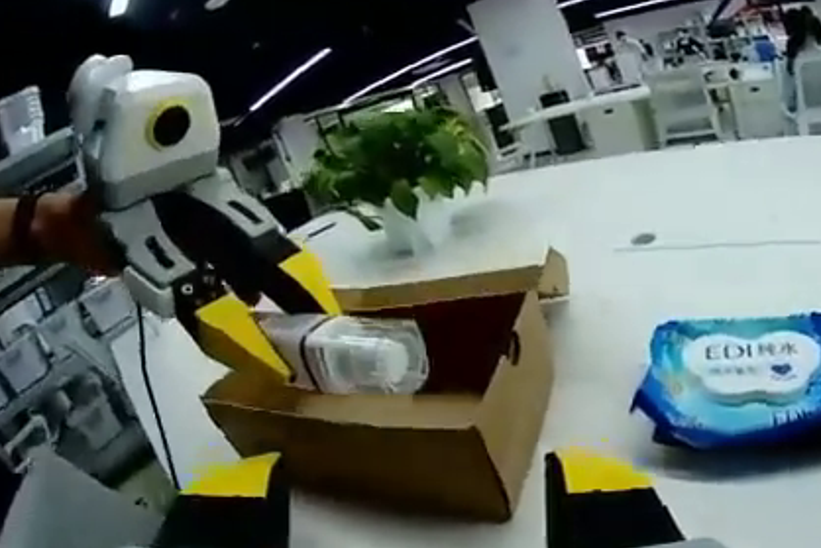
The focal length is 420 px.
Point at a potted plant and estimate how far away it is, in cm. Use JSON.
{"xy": [397, 162], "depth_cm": 73.7}
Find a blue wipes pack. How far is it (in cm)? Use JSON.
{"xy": [733, 382], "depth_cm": 20.4}
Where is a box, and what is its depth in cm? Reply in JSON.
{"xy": [444, 450], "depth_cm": 22.2}
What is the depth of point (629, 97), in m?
2.645
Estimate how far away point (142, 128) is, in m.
0.164
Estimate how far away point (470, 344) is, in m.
0.372
